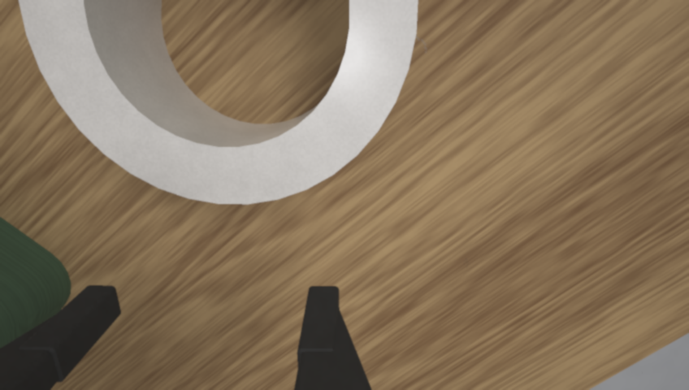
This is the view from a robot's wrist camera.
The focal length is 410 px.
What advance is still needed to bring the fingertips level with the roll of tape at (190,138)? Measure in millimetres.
Approximately 24 mm

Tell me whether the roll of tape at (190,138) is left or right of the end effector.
Left

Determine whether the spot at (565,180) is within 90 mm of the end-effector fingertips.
Nope

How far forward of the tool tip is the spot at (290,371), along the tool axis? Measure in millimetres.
Approximately 65 mm

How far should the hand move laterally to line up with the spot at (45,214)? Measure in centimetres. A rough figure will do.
Left: 10 cm

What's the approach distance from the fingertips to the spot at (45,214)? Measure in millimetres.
Approximately 70 mm

